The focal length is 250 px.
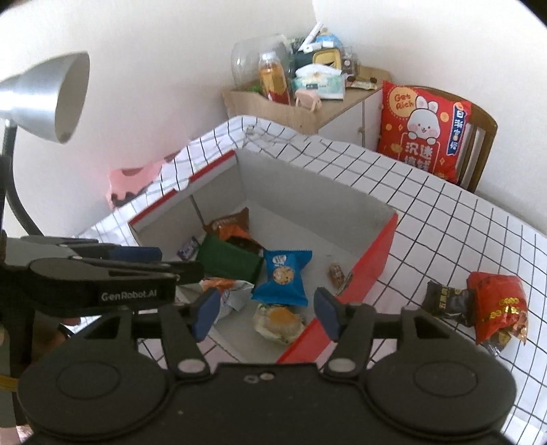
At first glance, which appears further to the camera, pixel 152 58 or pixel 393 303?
pixel 152 58

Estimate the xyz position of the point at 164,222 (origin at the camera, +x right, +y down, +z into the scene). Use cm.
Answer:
(-15.7, -1.6, 35.9)

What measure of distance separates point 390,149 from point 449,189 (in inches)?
21.65

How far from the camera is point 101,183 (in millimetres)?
572

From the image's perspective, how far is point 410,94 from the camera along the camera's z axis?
2.373 feet

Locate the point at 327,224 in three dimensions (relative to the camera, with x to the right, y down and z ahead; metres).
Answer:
(0.081, -0.013, 0.349)

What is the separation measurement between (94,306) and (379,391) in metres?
0.120

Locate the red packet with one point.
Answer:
(496, 305)

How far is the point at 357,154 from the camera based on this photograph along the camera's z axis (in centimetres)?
51.2

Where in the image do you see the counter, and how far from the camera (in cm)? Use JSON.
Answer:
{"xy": [444, 223], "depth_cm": 34.9}

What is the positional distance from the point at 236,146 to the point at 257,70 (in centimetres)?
29.6

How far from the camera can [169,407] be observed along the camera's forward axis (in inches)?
1.61

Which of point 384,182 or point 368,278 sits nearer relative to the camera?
point 368,278

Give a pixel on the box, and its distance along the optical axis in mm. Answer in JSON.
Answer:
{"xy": [373, 253], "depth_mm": 231}

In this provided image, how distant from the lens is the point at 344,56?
0.784 meters

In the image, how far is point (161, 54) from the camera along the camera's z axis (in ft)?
1.708

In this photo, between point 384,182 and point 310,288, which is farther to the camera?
point 384,182

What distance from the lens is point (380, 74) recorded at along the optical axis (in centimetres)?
81.4

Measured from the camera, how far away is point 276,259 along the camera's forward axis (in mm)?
326

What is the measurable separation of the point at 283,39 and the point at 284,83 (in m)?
0.210
